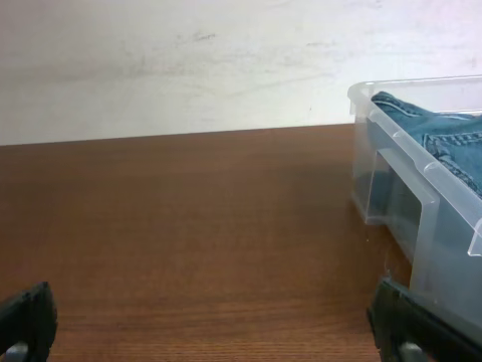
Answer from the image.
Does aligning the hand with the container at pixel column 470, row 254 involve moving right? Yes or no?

yes

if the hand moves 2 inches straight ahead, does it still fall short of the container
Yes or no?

yes

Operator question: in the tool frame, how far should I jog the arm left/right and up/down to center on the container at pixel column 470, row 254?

right: 5.6 inches, down: 1.7 inches

